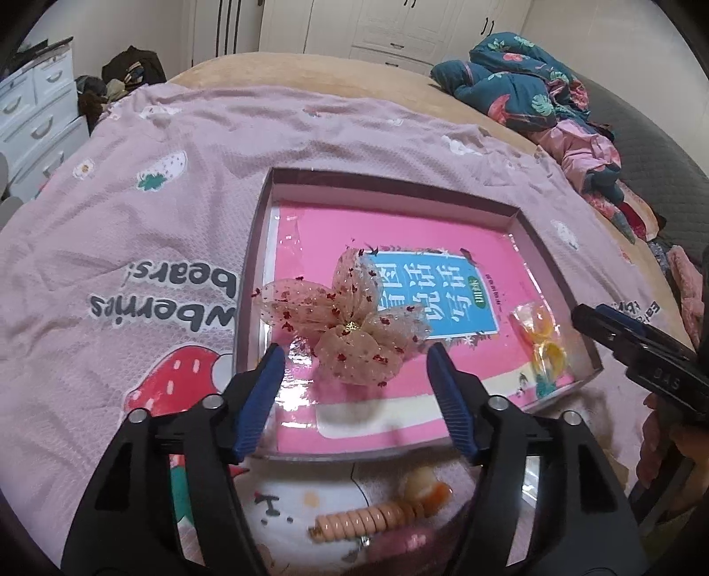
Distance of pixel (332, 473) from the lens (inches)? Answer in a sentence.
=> Along the camera's viewing axis, pixel (332, 473) is 5.1 inches out.
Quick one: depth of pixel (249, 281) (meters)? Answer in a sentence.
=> The distance from the camera to pixel (249, 281) is 0.162 meters.
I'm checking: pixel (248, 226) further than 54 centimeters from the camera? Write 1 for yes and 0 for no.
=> 0
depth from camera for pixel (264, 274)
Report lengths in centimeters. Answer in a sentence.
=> From where the picture was taken, pixel (264, 274) is about 20.0 centimeters away.
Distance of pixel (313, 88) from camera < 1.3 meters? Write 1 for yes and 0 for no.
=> 1
